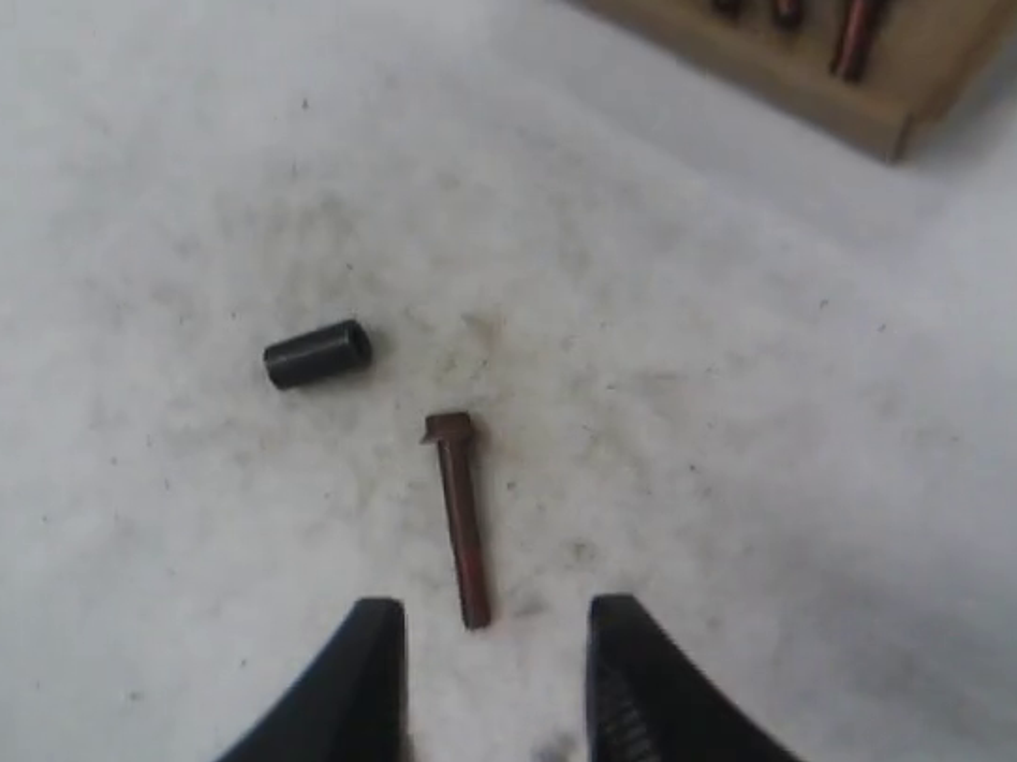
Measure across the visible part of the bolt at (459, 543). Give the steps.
Actual size ≈ 7.2 cm
Opposite edges: (448, 412), (466, 627)
Apparent size = √((466 - 448)² + (627 - 412)²) = 216 px
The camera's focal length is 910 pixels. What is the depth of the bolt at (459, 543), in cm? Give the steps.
Distance from the camera = focal length · actual size / apparent size = 910 · 7.2 / 216 = 30.3 cm
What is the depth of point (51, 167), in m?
0.377
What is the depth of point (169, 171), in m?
0.361
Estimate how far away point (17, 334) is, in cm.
37.4
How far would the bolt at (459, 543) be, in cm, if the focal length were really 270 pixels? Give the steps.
Distance from the camera = focal length · actual size / apparent size = 270 · 7.2 / 216 = 9.0 cm
